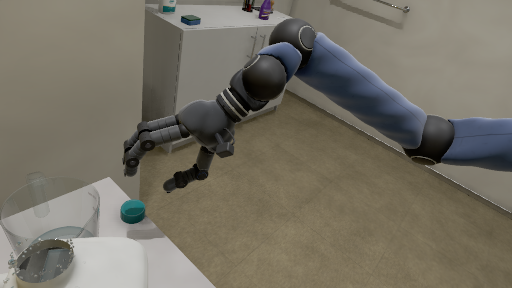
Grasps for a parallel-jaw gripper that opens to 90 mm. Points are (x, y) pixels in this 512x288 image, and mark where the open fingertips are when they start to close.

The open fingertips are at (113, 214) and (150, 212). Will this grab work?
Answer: Yes

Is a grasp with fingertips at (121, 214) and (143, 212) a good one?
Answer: No

